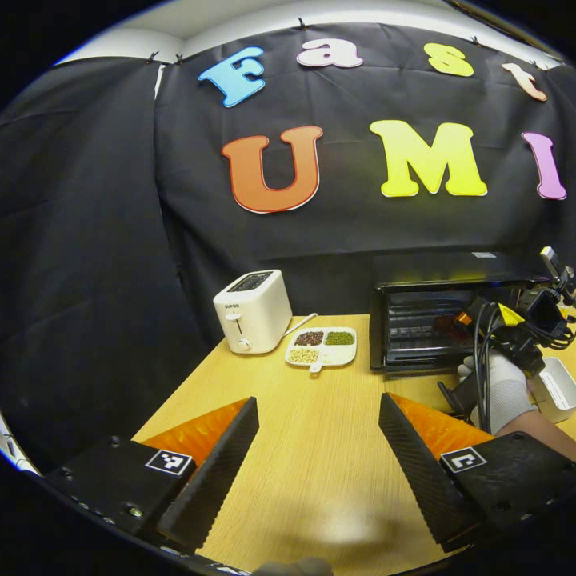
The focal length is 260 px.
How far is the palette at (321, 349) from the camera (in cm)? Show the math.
Real size ≈ 15.0 cm
Edge pixels: (285, 351), (356, 348)
Size in pixels = √((356 - 285)² + (351 - 348)²) = 71 px
Distance = focal length × real size / size in pixels = 260 × 15.0 / 71 = 54.9 cm
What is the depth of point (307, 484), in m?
0.24
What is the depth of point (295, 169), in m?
0.64
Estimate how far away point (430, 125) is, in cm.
55.5
